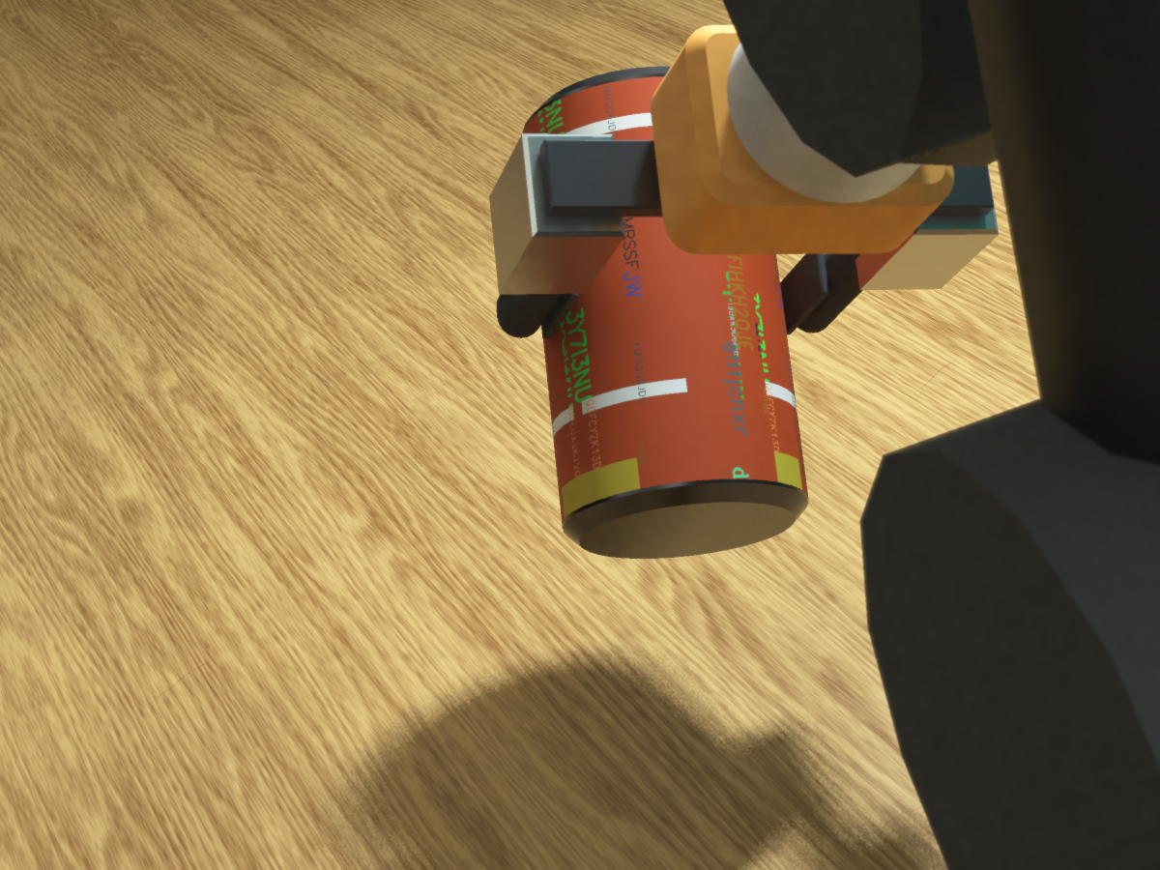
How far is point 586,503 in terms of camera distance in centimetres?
61.7

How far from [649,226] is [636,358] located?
3.6cm

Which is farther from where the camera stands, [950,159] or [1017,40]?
[950,159]

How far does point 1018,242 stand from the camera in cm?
31.4

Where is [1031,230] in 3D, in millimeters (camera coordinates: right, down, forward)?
(59, -27, 309)

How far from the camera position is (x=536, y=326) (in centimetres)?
62.8

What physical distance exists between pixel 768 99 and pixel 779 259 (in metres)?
0.474

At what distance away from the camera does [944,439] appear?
0.332 m

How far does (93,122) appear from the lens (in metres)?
1.347

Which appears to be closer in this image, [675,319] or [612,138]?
[612,138]

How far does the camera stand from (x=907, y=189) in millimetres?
527

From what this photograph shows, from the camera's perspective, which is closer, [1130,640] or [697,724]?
[1130,640]

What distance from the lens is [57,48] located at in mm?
1508

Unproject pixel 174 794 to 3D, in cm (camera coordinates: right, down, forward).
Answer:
(-12.1, 10.7, 71.0)

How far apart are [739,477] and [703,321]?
0.139 feet

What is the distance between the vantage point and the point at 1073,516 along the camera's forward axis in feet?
0.984

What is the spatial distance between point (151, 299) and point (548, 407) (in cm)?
26.7
